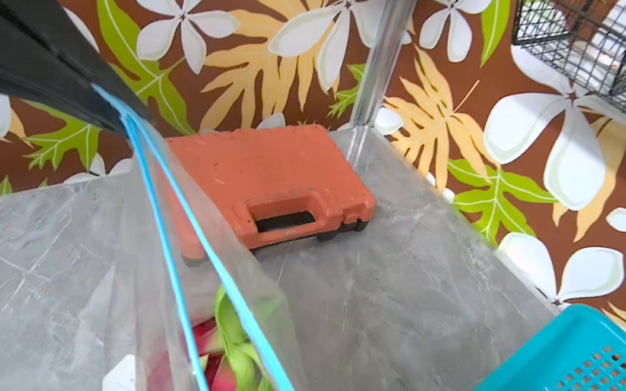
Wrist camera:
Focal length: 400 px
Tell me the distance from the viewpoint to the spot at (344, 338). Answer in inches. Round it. 18 in
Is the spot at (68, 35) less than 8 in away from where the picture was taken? Yes
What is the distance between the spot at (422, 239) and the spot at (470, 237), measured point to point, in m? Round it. 0.09 m
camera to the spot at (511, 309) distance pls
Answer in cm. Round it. 54 cm
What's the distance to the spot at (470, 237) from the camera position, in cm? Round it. 64 cm
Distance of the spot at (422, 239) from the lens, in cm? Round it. 61 cm
